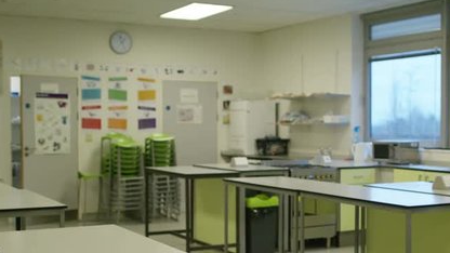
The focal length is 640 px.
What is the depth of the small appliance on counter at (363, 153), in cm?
784.4
